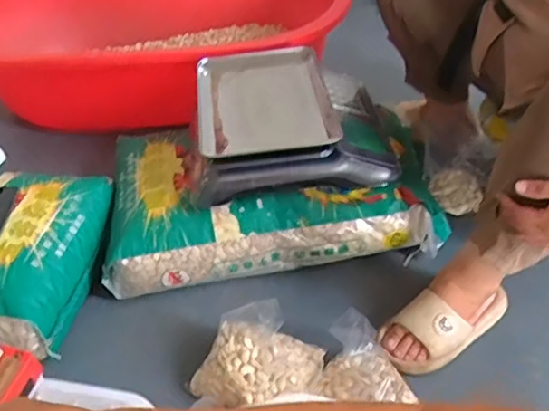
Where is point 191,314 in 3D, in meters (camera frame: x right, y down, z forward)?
(-0.145, 0.190, 1.024)

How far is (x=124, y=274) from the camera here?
1005 mm

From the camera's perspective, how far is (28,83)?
1.38 metres

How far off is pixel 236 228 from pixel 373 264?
0.26 m

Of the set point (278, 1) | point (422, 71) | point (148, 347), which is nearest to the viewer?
point (148, 347)

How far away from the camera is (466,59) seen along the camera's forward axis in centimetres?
111.6

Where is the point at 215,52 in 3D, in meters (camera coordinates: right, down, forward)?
(-0.124, -0.320, 1.224)

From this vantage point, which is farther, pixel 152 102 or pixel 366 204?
pixel 152 102

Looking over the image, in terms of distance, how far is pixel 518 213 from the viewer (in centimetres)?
75.1

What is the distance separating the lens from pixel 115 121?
1.40 m

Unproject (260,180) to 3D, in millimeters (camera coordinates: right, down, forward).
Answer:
(-24, -42, 992)

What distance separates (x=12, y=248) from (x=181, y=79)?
516 mm

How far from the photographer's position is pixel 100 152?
1.46 m

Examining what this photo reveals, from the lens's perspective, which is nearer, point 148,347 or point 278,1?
point 148,347

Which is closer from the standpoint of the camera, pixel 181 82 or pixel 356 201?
pixel 356 201

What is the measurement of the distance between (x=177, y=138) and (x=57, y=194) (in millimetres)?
248

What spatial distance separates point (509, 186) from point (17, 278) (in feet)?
2.43

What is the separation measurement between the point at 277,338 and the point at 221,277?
6.61 inches

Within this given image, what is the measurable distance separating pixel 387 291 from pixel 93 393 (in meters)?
0.61

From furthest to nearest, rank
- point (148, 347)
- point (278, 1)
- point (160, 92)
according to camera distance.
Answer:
1. point (278, 1)
2. point (160, 92)
3. point (148, 347)

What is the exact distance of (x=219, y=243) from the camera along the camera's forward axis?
1010mm

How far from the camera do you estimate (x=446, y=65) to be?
44.95 inches

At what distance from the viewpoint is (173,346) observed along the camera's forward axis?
971mm
